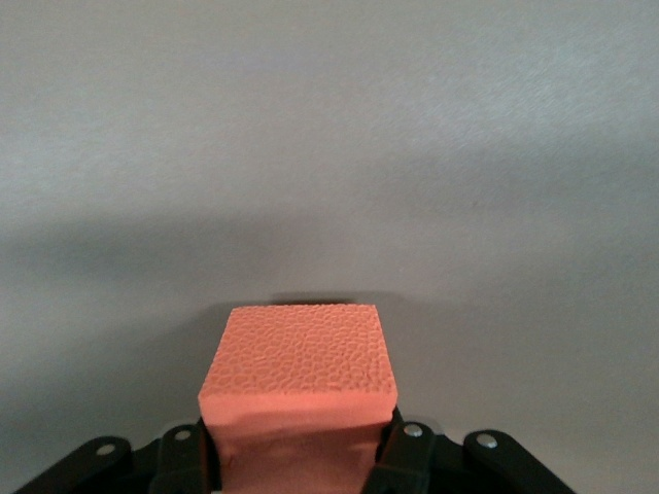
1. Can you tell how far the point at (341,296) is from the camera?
7.6 inches
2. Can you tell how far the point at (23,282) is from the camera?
7.6 inches
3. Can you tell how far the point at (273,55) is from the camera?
6.8 inches
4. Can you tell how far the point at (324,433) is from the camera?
4.7 inches
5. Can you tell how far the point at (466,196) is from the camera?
7.3 inches
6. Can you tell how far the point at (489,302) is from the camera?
7.7 inches
